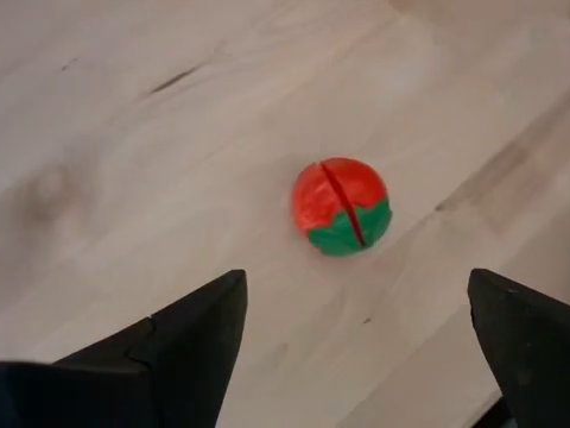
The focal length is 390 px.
width of the red toy strawberry at pixel (341,207) in scene: 41mm.
the red toy strawberry at pixel (341,207) z distance from camera: 157mm.
